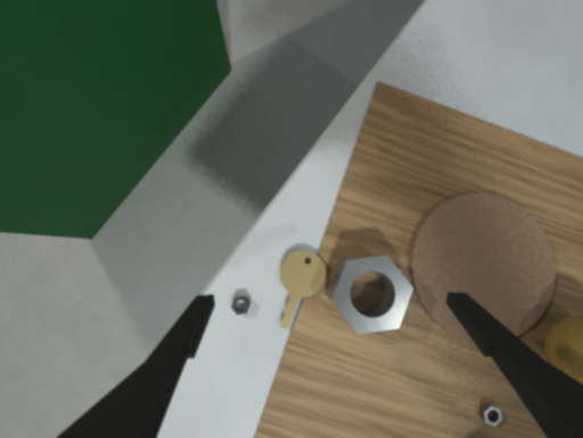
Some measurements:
What distance is point [55, 258] from the camera at (meters)? -> The estimated depth of point [55, 258] from the camera is 0.761 meters.
Could you check if point [257, 151] is closer to the camera than 2 meters? Yes or no? -> yes
What's the camera's distance to the nut @ [388, 300] (meters)? -> The nut @ [388, 300] lies at roughly 0.182 meters from the camera.
I want the one farther from the camera, point [40, 251] or the key @ [300, 280]. -> Of point [40, 251] and the key @ [300, 280], the one farther from the camera is point [40, 251].
How far apart, point to point, are the nut @ [388, 300] and the coaster @ [483, 261] (meters)? -> The 3D distance between the nut @ [388, 300] and the coaster @ [483, 261] comes to 0.065 meters.
So how far away from us is the coaster @ [483, 261] in this picture (meters)? -> From where the picture was taken, the coaster @ [483, 261] is about 0.196 meters away.
what is distance of point [269, 191] to the camera
(Unit: meters) -> The estimated depth of point [269, 191] from the camera is 0.807 meters.
